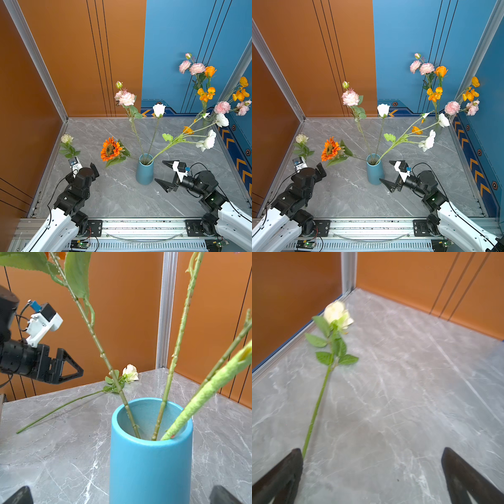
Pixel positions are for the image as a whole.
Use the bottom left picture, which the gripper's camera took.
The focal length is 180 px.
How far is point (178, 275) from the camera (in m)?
0.763
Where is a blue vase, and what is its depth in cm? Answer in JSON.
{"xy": [150, 472], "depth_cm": 13.9}
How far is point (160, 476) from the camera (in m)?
0.139
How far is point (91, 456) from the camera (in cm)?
41.2
